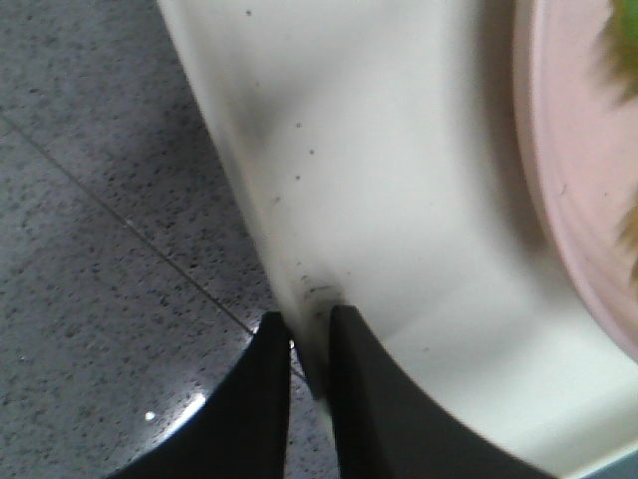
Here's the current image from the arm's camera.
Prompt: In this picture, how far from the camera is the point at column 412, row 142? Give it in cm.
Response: It's 12.8 centimetres away.

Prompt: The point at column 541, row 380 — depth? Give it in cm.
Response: The point at column 541, row 380 sits about 15.1 centimetres away.

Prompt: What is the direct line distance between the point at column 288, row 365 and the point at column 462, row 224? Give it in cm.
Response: Roughly 6.4 centimetres in a straight line.

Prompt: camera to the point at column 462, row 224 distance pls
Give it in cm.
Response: It's roughly 13.5 centimetres from the lens.

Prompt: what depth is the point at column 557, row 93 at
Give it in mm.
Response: Approximately 122 millimetres.

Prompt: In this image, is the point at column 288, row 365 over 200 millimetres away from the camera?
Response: No.

